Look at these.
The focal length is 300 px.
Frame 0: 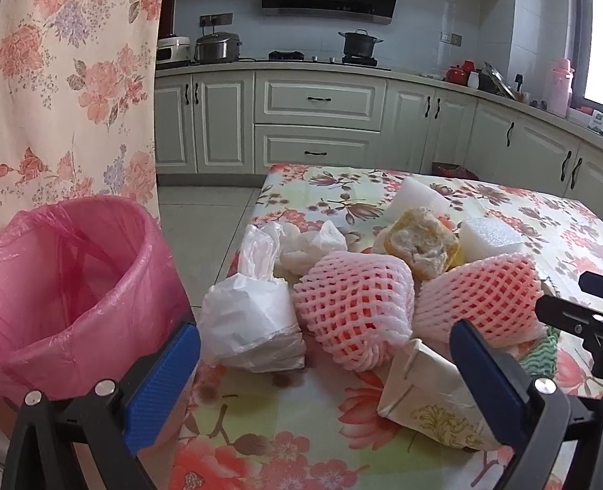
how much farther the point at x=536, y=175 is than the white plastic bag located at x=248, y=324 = 813 mm
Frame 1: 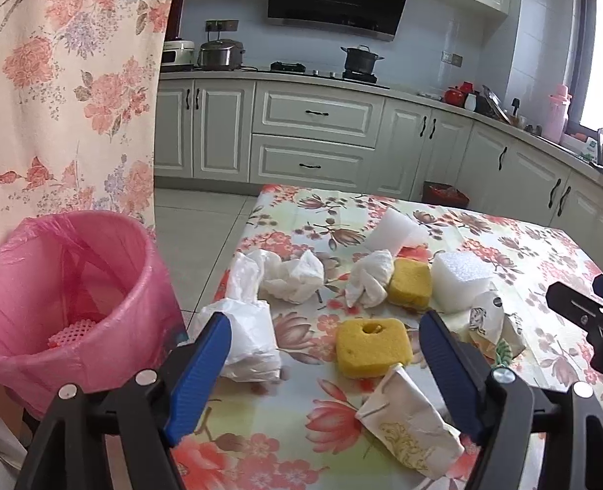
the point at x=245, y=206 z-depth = 1802 mm
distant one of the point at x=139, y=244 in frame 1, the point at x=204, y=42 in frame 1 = the point at x=204, y=42 in frame 1
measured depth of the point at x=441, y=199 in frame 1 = 1568 mm
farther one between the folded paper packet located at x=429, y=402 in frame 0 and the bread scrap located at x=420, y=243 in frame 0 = the bread scrap
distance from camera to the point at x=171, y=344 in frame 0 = 95 mm
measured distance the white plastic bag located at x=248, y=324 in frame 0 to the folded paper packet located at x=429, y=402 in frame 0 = 129 mm
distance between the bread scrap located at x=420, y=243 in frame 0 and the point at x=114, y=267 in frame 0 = 351 mm
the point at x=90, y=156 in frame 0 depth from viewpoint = 402 mm
